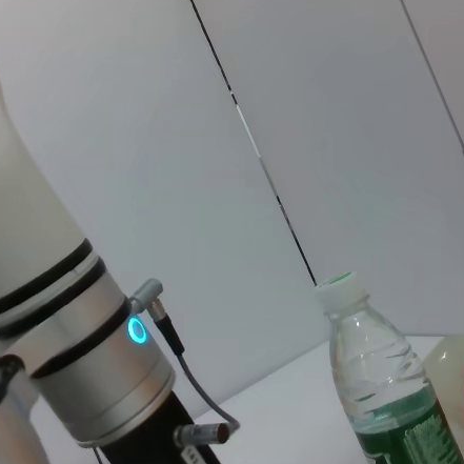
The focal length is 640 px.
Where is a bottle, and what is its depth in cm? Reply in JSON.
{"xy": [384, 388], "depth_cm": 40.3}
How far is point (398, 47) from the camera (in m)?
0.678
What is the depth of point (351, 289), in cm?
41.1
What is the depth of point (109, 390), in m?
0.359
